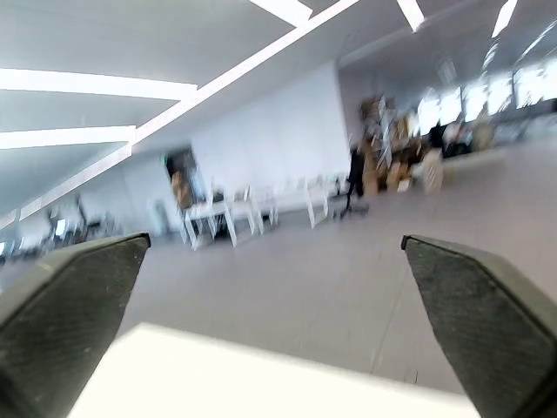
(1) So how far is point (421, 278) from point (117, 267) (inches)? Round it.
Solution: roughly 4 inches
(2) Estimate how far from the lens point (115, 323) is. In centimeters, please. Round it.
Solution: roughly 8 centimeters
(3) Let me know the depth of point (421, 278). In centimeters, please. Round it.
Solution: roughly 9 centimeters
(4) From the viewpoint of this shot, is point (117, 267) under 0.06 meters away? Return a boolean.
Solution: false
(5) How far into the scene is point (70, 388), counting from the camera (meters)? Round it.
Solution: roughly 0.06 meters
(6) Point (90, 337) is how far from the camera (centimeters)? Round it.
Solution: roughly 7 centimeters
